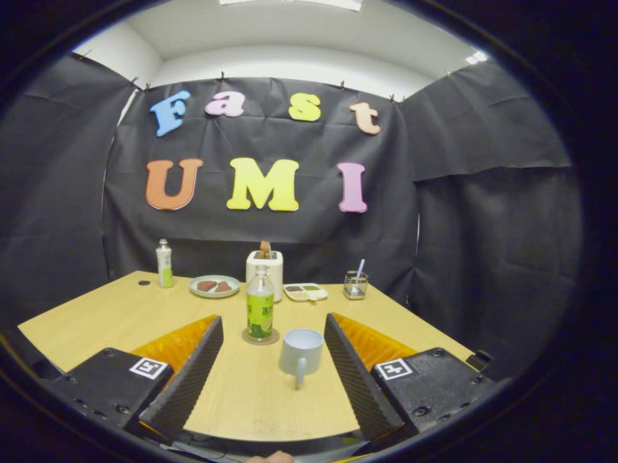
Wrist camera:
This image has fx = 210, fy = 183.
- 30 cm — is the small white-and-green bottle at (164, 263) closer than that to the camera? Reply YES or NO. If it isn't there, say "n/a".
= NO
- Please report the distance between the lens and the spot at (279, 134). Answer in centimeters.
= 99.0
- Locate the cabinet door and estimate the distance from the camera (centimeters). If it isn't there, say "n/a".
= n/a
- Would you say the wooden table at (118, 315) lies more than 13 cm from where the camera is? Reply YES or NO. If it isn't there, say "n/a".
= YES
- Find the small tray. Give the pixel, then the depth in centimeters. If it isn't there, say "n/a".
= (305, 293), 74.2 cm
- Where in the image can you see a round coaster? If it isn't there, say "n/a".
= (261, 342)
